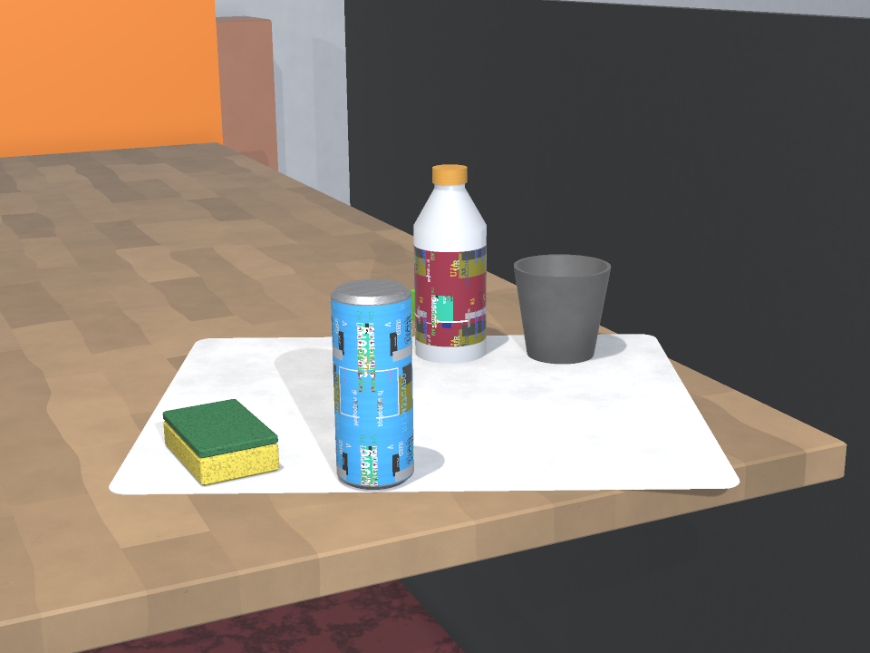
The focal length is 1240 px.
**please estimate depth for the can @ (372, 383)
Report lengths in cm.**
80.8 cm

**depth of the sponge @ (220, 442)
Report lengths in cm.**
84.7 cm

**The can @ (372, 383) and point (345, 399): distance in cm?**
2.4 cm

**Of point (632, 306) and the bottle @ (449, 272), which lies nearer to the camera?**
the bottle @ (449, 272)

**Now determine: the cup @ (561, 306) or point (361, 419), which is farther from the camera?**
the cup @ (561, 306)

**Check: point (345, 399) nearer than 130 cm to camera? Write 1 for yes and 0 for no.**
1

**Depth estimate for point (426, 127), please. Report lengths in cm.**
217.6 cm

